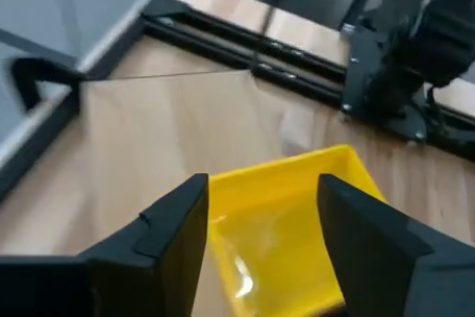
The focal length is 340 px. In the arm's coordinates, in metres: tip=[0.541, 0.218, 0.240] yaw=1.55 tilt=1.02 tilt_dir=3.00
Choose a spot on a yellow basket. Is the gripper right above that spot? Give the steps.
Yellow basket: at (282, 234)
Spot straight below the gripper: below the picture
Offset right in the picture ~ 0.067 m
Offset up in the picture ~ 0.065 m
Picture right, in the arm's axes = (cos(yaw), sin(yaw)) = (cos(1.55), sin(1.55)) = (0.021, 1.000)
Picture up, in the arm's axes = (-sin(yaw), cos(yaw)) = (-1.000, 0.021)
Move = offset right * picture right + offset up * picture up = 0.067 * (0.021, 1.000) + 0.065 * (-1.000, 0.021) = (-0.064, 0.068) m
New position = tip + move = (0.541, 0.218) + (-0.064, 0.068) = (0.477, 0.286) m
Distance to move = sqrt((-0.064)**2 + 0.068**2) = 0.093 m
Lined up (within 0.02 m)? 0.093 >= 0.02, so no
